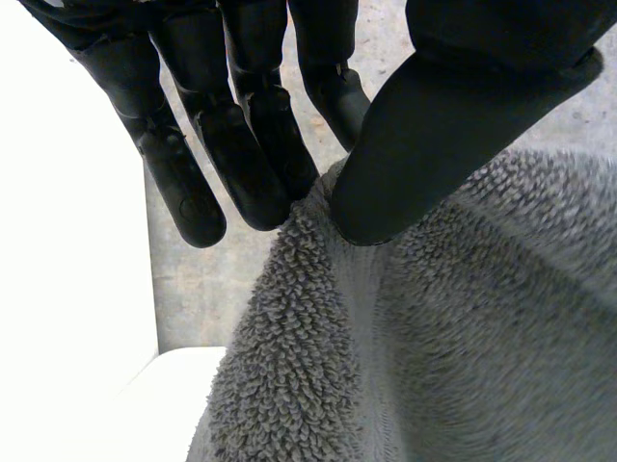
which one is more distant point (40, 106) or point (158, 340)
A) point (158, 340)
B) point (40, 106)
A) point (158, 340)
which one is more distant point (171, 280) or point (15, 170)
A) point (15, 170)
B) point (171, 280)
B) point (171, 280)
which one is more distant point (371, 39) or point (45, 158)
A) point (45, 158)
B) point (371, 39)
B) point (371, 39)
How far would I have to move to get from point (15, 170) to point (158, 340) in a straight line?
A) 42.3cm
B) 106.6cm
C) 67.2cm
A) 42.3cm
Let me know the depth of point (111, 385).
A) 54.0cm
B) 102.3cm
A) 54.0cm
